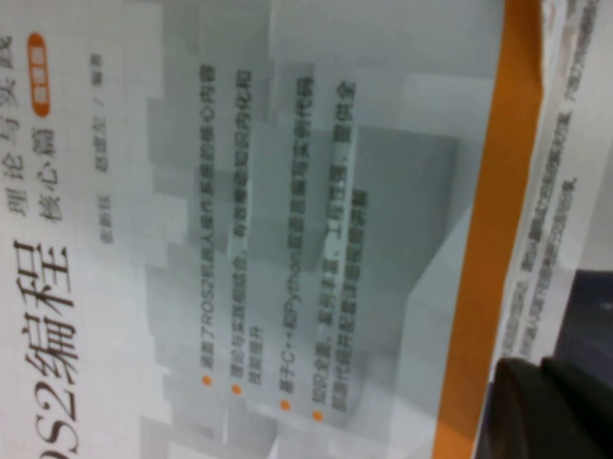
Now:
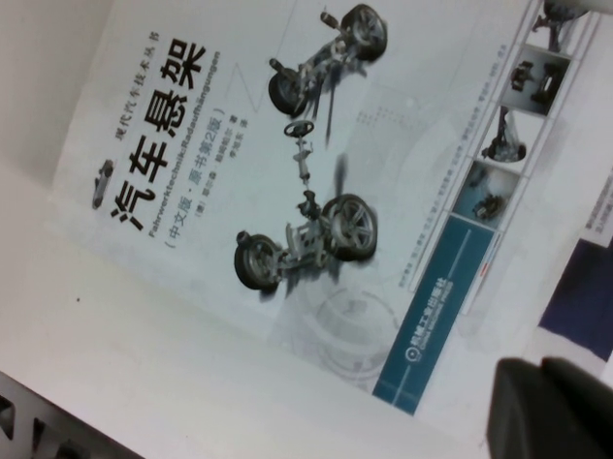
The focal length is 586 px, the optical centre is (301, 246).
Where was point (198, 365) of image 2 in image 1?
out of view
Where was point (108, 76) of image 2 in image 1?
out of view
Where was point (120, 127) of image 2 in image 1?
out of view
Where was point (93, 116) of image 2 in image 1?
out of view
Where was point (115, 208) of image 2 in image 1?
out of view
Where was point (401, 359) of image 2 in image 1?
out of view
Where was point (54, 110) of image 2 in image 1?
out of view
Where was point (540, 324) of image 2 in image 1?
out of view
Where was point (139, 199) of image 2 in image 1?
out of view
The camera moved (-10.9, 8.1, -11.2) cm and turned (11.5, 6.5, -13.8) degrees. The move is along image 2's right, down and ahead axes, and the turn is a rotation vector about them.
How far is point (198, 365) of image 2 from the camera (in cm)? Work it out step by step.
Same point in image 1: out of view, so can't triangulate
Estimated depth ~ 38.5 cm
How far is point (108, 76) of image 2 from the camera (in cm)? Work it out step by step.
Same point in image 1: out of view, so can't triangulate
Estimated depth ~ 33.0 cm
